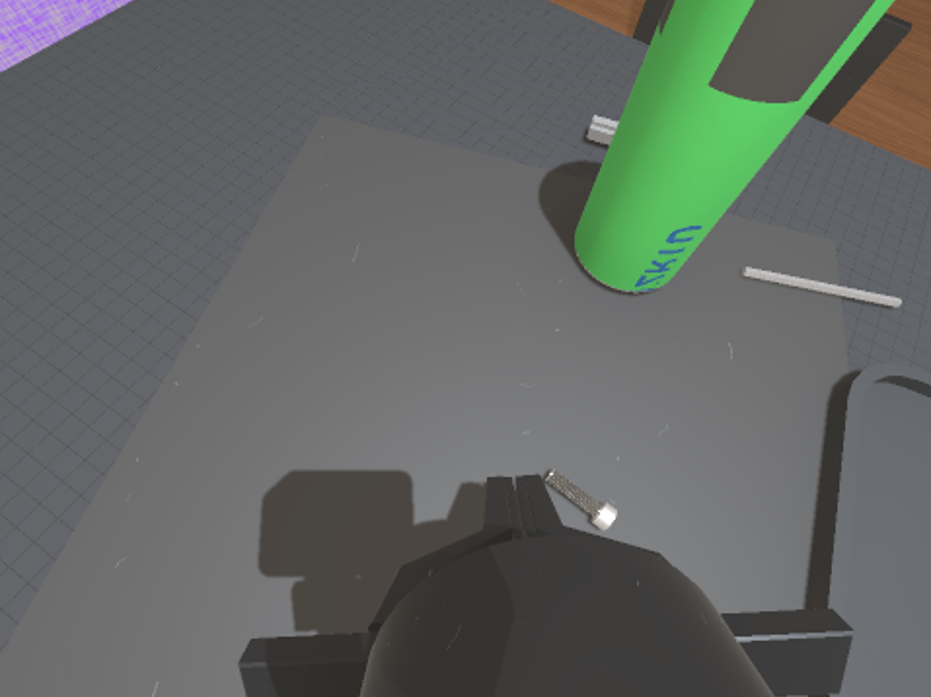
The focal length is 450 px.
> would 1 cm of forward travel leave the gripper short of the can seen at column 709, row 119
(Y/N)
Y
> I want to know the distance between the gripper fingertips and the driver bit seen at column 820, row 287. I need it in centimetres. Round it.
I'd put it at 20 cm.
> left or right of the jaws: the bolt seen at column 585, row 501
My answer: right.
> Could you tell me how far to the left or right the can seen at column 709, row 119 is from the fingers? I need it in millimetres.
58 mm right, more or less.
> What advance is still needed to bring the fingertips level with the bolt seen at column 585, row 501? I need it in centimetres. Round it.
Estimated 3 cm.
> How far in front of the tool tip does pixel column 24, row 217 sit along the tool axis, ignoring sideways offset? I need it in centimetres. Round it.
About 10 cm along the axis.
